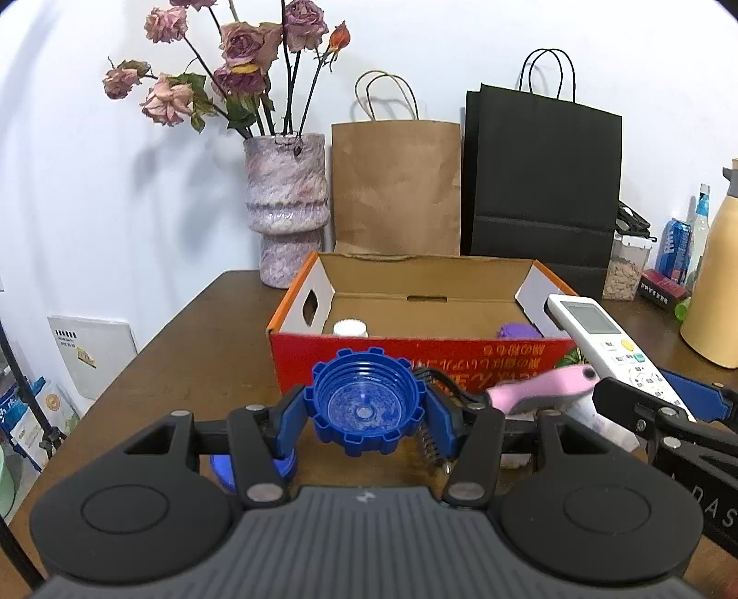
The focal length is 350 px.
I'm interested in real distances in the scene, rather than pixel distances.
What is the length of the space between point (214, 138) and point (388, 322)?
0.467 meters

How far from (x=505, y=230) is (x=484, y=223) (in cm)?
3.4

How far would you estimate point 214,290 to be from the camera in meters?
0.535

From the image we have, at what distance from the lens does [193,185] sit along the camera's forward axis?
582 millimetres

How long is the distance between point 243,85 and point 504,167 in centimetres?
36.9

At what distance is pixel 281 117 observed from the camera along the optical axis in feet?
1.701

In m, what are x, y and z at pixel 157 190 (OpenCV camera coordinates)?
(-0.436, -0.244, 0.588)

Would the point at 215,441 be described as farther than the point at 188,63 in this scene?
No

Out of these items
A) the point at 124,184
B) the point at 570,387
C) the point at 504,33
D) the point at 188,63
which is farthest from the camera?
the point at 124,184

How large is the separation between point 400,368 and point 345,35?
343mm

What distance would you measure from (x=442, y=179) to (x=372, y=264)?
0.172 metres

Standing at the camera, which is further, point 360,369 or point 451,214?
point 451,214

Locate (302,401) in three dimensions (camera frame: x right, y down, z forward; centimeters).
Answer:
(-2.6, 3.8, 13.4)

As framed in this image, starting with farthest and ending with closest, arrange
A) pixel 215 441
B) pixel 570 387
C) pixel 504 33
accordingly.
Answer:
1. pixel 504 33
2. pixel 570 387
3. pixel 215 441

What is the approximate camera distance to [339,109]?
51.2cm

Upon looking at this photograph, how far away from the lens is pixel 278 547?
44mm

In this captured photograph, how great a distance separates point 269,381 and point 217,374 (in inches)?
2.40

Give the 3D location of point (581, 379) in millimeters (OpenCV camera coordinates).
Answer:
(175, 58, 237)

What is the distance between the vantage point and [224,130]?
534mm

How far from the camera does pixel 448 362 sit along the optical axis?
11.09 inches

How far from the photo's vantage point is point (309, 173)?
0.466 meters

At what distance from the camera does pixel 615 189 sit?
417 millimetres
